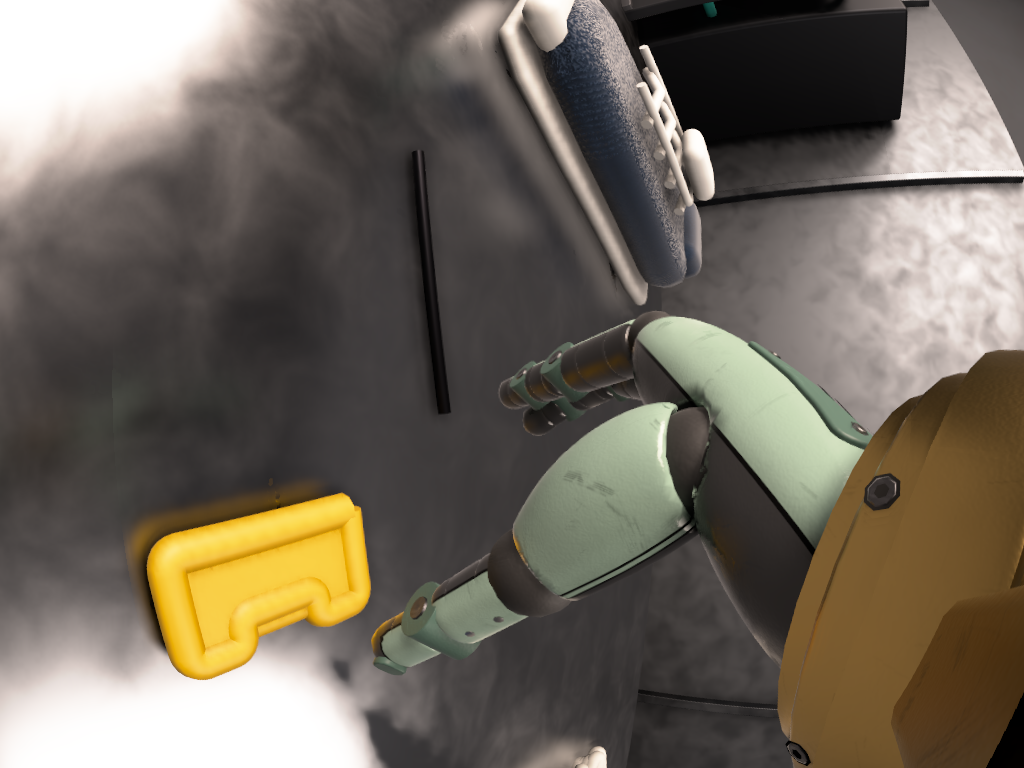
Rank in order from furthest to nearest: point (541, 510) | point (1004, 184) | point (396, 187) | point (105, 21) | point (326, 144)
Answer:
point (1004, 184)
point (396, 187)
point (326, 144)
point (105, 21)
point (541, 510)

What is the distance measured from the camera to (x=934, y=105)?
33.53 inches

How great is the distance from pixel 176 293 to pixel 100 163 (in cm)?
6.1

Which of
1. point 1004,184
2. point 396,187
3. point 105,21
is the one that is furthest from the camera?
point 1004,184

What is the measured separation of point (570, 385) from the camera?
0.148 m

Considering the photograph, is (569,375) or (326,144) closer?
(569,375)

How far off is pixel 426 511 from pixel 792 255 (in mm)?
1058

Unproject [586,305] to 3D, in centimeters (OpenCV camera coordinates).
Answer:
(7.6, -8.0, 50.9)

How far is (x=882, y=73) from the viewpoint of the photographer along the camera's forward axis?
772 millimetres

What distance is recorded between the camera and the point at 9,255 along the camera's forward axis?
10.4cm

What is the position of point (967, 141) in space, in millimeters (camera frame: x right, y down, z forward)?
(1128, -601, 795)

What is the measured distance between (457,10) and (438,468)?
35.0 cm

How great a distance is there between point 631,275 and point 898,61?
91.4 centimetres

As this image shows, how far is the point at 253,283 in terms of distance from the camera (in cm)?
19.5

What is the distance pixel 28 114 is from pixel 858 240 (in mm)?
1277

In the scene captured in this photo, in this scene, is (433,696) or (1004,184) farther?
(1004,184)

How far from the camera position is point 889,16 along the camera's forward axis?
625 millimetres

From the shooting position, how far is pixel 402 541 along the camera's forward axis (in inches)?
10.50

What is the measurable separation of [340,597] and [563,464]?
0.170 meters

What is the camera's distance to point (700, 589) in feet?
3.097

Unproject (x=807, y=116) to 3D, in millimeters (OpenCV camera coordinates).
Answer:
(722, -653, 977)

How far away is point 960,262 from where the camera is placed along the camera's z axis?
78.6 centimetres

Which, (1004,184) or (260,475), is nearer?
(260,475)
